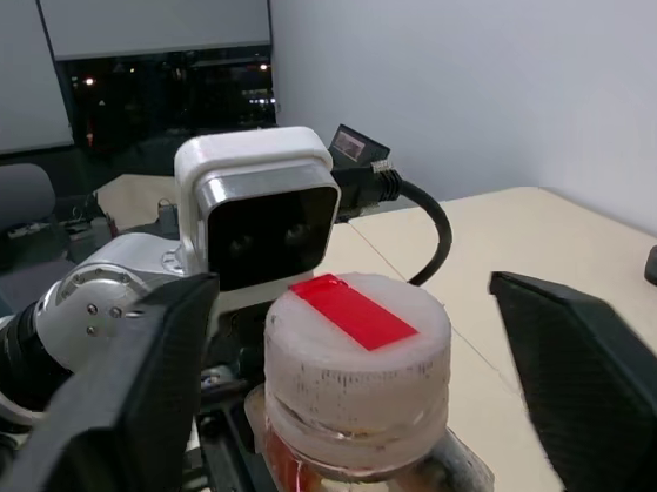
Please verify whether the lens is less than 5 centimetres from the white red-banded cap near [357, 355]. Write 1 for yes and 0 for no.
0
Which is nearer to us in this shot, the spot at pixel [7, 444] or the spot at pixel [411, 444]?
spot at pixel [411, 444]
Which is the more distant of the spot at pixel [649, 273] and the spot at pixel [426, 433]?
spot at pixel [649, 273]
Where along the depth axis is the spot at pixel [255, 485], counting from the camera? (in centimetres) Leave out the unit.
11.6
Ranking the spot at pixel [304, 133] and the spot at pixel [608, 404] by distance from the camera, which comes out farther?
spot at pixel [304, 133]
